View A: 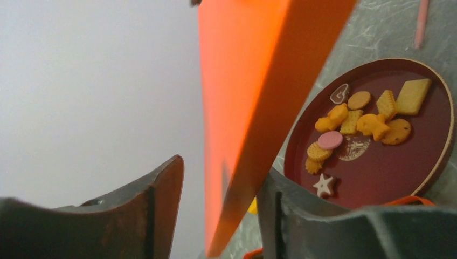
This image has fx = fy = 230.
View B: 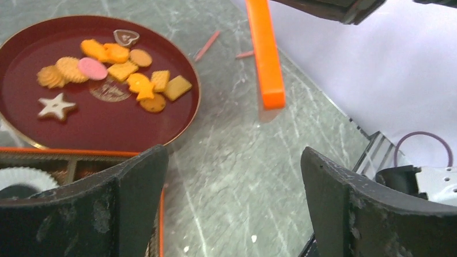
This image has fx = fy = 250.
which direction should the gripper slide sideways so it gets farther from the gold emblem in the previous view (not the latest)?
left
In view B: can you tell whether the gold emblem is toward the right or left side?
left
